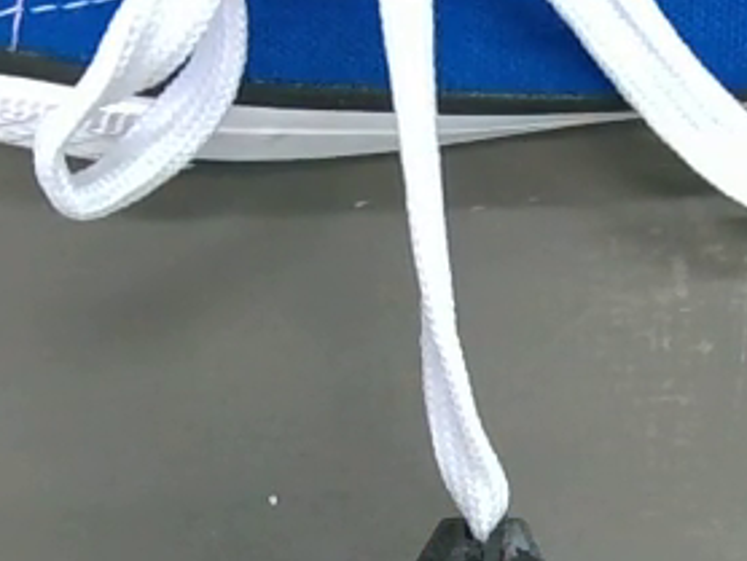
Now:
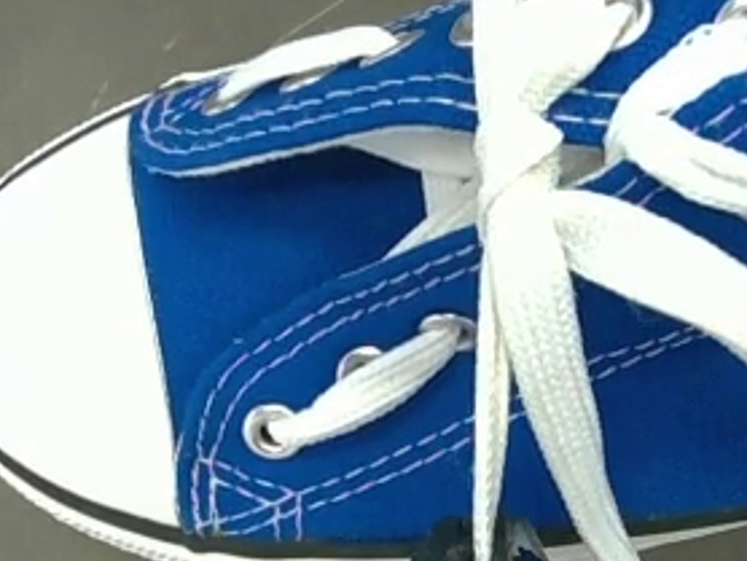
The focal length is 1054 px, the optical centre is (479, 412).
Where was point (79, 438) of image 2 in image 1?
out of view
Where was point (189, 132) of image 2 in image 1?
out of view
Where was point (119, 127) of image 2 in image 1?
out of view
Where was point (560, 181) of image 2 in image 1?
out of view
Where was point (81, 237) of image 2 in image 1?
out of view
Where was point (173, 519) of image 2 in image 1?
out of view
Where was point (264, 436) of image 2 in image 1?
out of view
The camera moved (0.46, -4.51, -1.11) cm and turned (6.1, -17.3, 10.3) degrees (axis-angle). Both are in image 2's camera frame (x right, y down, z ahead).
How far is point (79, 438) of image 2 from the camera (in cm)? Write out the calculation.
In image 1: out of view, so can't triangulate
Depth by eye ≈ 17.4 cm
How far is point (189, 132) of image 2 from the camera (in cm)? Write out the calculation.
In image 1: out of view, so can't triangulate
Depth by eye ≈ 15.2 cm
